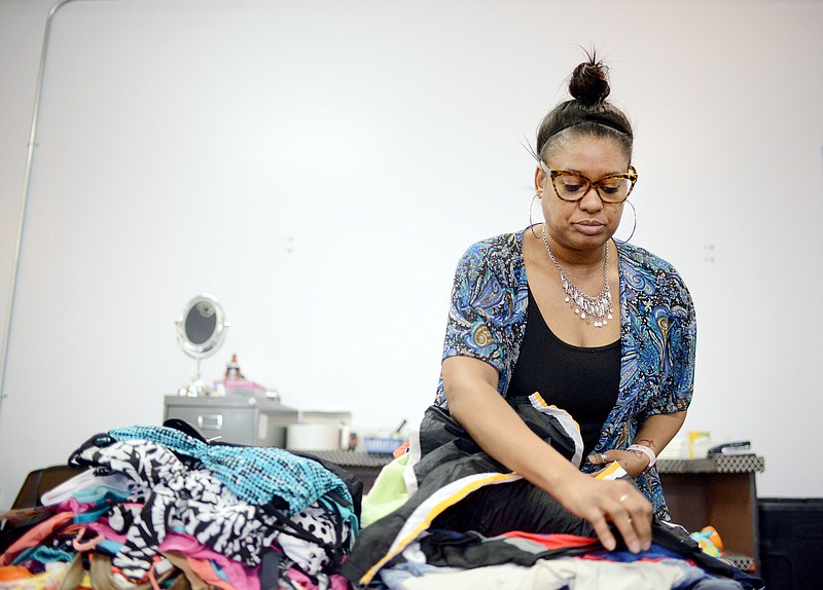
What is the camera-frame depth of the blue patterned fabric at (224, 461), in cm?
105.6
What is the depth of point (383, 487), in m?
1.185
